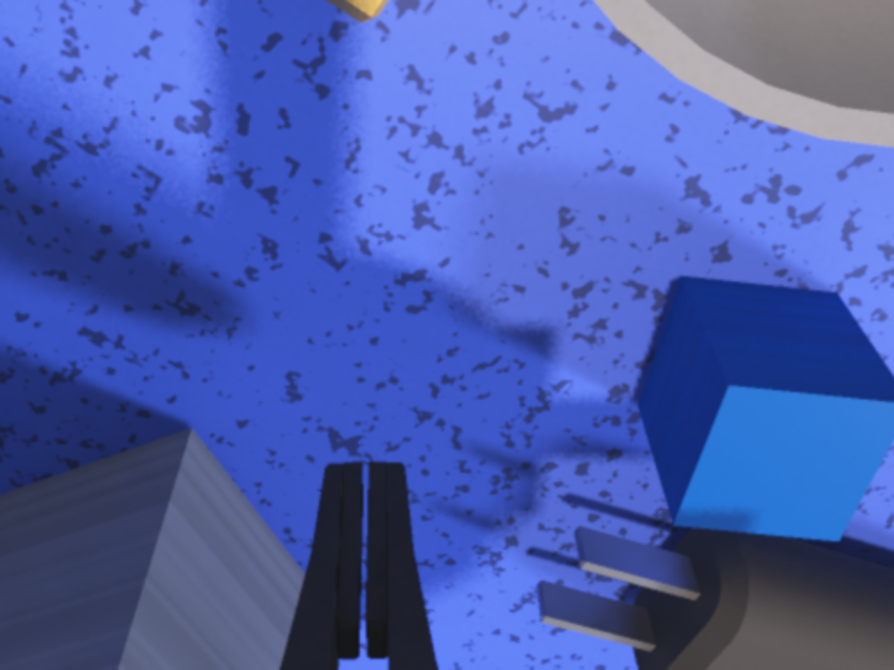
1. What is the lateral distance, with direction, from the gripper tips to the block located at (767, 409), in cm? Digits only. Positive means right.
+4.4
2. In gripper terms, how much left/right and up/down until the tool tip points at the plug, in cm? Digits only. Positive means right and up.
(+5.3, -2.2)
3. How far should you strafe to line up with the surface at (520, 645), in cm? Digits only. Count right as positive.
+2.5
4. To get my fingers lined up with the cube located at (108, 574), which way and how far do I move sideways, in cm? Digits only. Positive means right.
-3.2
5. Quick one: is the surface at (506, 511) leftward of the tool tip?
No
6. How far is the plug from me, looking through this camera, in cm? Digits only.
12.2
